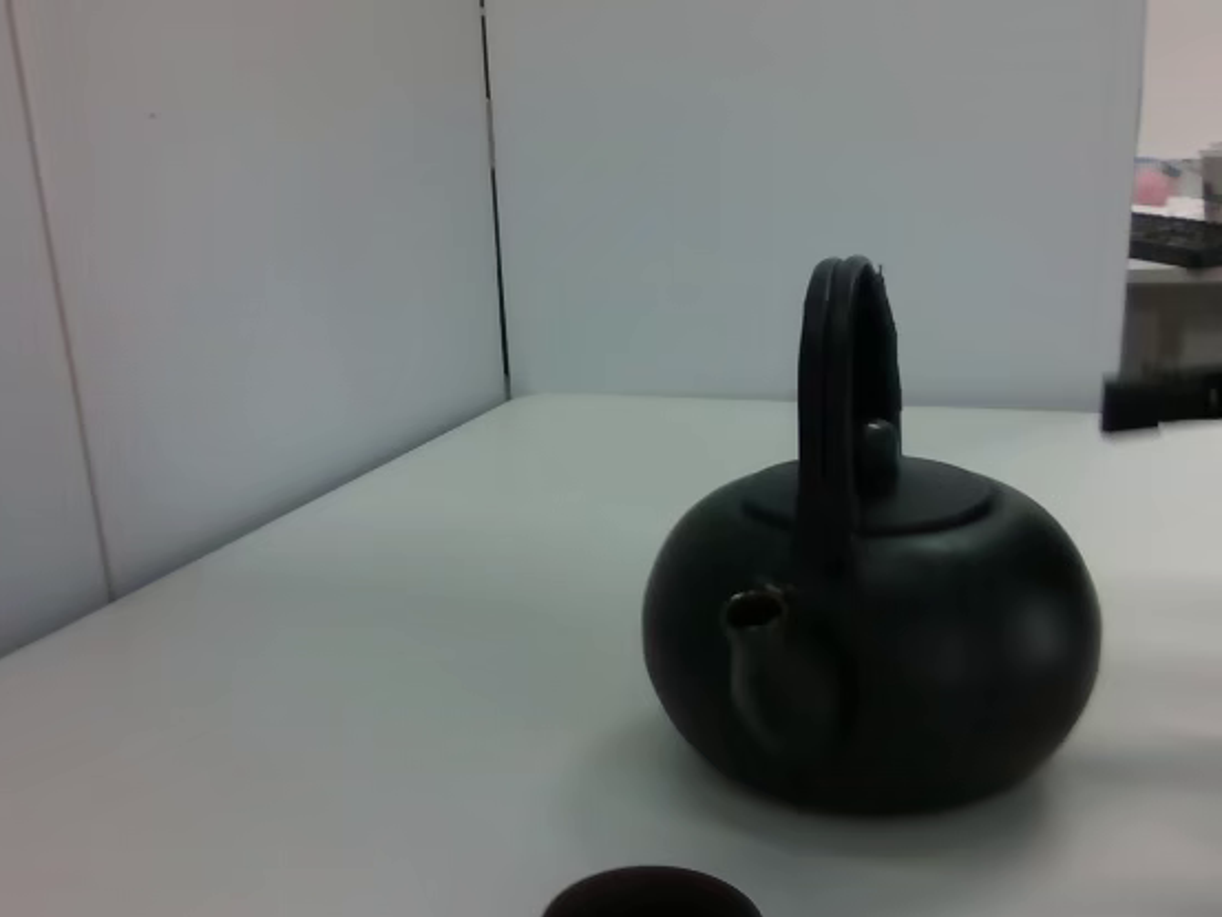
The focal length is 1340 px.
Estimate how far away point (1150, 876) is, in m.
0.358
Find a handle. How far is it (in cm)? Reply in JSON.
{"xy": [851, 396], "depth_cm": 36.9}
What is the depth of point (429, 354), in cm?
88.2
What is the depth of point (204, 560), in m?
0.677
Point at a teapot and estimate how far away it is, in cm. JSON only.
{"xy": [871, 619], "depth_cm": 35.7}
